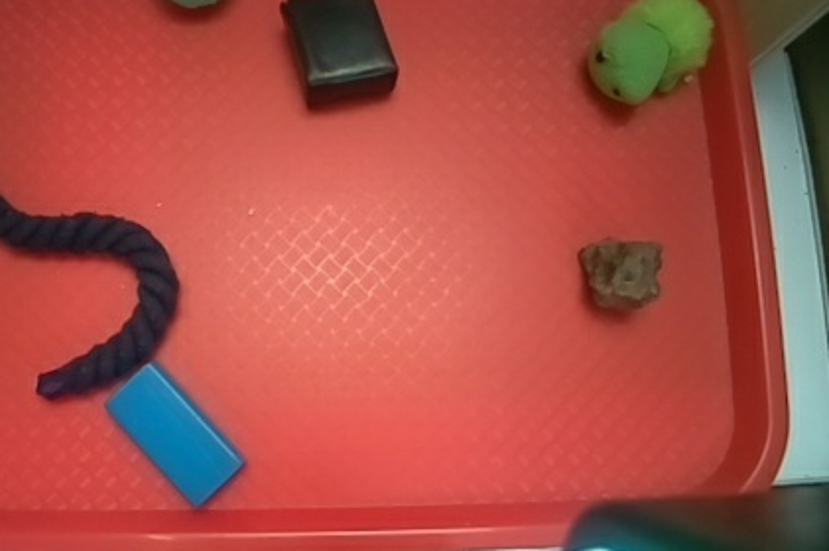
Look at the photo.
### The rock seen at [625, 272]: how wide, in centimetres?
3 centimetres.

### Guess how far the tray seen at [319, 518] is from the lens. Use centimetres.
29 centimetres.

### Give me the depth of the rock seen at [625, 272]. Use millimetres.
283 millimetres.

